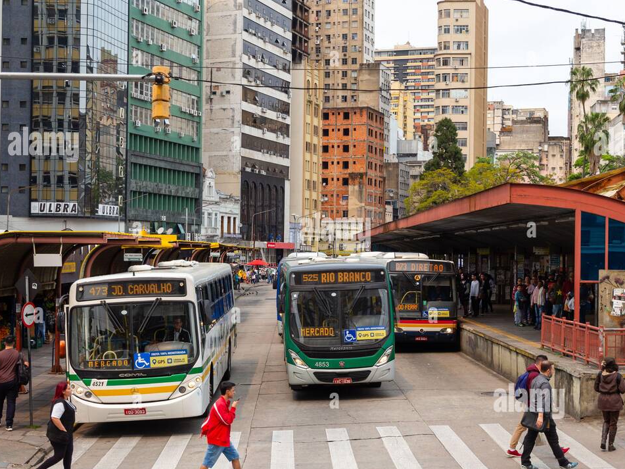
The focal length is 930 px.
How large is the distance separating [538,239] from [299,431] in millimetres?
20719

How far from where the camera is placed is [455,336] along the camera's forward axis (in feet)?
102

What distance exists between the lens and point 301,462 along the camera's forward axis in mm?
14731

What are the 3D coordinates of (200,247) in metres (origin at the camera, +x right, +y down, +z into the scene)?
(-4.41, 0.52, 36.84)

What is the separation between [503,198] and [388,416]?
8152mm

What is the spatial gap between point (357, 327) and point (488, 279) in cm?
1986

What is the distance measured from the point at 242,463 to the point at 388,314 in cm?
726

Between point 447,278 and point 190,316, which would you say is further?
point 447,278

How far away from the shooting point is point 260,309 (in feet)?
190

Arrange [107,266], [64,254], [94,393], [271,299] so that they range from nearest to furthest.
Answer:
[94,393] < [64,254] < [107,266] < [271,299]

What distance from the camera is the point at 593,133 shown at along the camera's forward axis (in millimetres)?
71120

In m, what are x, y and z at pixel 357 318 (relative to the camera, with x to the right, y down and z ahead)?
(1.03, 1.91, 21.08)

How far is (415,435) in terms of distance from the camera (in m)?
16.8

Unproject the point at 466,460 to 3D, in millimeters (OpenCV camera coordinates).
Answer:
(2441, 3589, 14598)

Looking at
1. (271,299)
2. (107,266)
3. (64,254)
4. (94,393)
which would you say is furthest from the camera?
(271,299)

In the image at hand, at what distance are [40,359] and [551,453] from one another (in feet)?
65.2

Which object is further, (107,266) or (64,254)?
(107,266)

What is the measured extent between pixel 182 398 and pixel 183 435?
936mm

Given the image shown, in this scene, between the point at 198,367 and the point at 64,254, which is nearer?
the point at 198,367

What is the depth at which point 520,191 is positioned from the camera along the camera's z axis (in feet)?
79.0

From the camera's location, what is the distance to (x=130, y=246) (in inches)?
974

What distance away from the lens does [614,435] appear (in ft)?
49.0

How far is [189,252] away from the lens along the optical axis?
133ft
